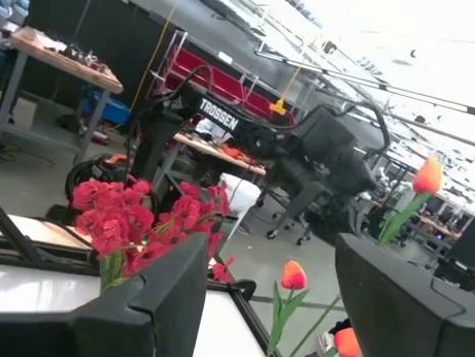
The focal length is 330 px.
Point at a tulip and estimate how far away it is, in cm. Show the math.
Pixel: (294, 278)
Opposite edges: (294, 261), (294, 289)
Size in the image = 289 − 261 = 28 px
Physical size ≈ 4.0 cm
Depth = focal length × physical size ÷ size in the image = 330 × 4.0 ÷ 28 = 47.1 cm
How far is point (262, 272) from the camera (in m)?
3.208
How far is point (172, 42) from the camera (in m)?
4.255
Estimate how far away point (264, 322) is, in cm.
245.6
